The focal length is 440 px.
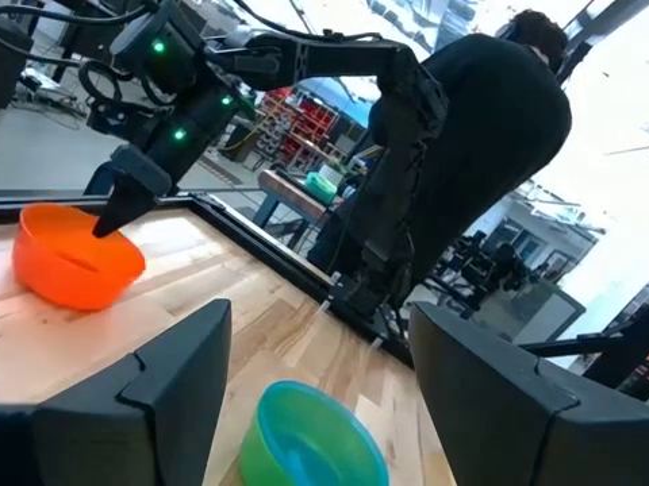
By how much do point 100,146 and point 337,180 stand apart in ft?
8.531

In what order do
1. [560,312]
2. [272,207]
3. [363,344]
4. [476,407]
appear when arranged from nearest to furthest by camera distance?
1. [476,407]
2. [363,344]
3. [272,207]
4. [560,312]

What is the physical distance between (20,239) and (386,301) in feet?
1.965

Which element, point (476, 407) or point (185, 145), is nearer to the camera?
point (476, 407)

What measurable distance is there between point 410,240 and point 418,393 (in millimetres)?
243

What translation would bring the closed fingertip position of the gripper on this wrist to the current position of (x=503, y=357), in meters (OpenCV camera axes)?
(0.029, -0.001, -0.033)

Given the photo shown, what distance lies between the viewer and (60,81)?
4104 mm

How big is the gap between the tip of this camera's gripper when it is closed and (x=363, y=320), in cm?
68.9

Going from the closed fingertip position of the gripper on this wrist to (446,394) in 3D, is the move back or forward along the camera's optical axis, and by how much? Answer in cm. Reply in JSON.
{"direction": "back", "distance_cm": 2.2}

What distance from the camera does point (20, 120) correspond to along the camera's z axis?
10.554ft

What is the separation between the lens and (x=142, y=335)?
40.7 cm

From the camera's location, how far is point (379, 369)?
694 mm

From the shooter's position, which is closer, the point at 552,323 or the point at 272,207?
the point at 272,207

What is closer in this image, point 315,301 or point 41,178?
point 315,301

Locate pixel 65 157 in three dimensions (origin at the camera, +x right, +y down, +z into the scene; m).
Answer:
(-1.965, -0.653, 3.155)

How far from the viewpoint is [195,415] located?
77 millimetres

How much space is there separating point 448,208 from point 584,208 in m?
4.596

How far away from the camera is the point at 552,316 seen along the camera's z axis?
2396mm

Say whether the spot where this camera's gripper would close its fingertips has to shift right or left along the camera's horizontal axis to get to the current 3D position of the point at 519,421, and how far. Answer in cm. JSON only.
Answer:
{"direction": "right", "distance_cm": 2.8}

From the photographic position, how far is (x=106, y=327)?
0.383 meters

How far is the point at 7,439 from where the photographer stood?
0.033m

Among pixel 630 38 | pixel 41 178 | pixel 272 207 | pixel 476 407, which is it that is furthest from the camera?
pixel 630 38

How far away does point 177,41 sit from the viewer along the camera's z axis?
15.44 inches

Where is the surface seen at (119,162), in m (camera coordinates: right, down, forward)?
(-0.198, -0.078, 0.407)

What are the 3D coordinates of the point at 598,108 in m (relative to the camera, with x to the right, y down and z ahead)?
(2.548, -1.259, 4.294)

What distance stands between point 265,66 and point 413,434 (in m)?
0.476

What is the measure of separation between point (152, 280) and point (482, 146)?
0.483 meters
